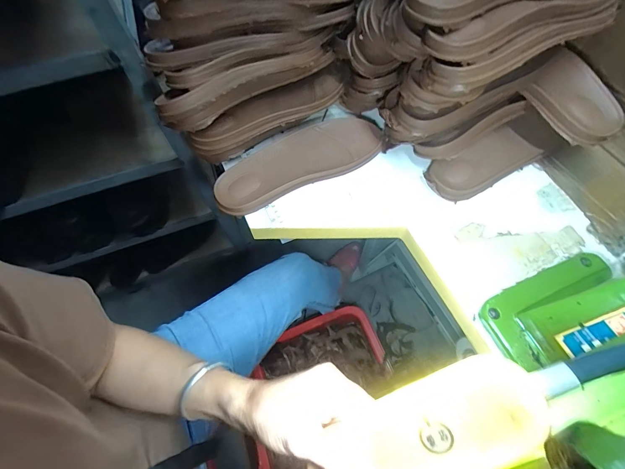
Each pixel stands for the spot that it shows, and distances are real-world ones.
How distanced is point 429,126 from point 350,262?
0.837 m

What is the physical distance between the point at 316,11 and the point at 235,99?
0.171m

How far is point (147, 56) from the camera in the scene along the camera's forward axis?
17.69 inches

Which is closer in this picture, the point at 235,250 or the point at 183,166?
the point at 183,166

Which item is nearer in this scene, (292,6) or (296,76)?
(292,6)

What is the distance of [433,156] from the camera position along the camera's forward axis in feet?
1.573

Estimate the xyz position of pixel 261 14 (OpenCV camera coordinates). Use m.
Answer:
(-0.070, -0.299, 0.434)

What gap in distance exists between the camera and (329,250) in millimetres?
1273

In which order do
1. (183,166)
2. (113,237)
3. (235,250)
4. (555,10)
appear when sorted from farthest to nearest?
(235,250) → (113,237) → (183,166) → (555,10)

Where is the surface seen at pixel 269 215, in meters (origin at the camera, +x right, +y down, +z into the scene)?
(-0.064, -0.029, 0.477)

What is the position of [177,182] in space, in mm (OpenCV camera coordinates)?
(-312, -121, 738)

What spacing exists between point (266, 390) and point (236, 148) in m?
0.358

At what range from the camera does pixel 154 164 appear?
26.92 inches

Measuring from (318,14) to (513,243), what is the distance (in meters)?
0.429

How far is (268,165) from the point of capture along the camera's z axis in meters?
0.503

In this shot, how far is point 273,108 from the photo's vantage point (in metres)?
0.508

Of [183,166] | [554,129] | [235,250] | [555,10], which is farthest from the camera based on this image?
[235,250]

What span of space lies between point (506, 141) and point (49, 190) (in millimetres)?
856

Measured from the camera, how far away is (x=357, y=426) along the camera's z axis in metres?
0.230

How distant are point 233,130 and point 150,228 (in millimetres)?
531

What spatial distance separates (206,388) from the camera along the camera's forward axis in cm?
28.8

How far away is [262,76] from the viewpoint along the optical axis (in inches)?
17.73
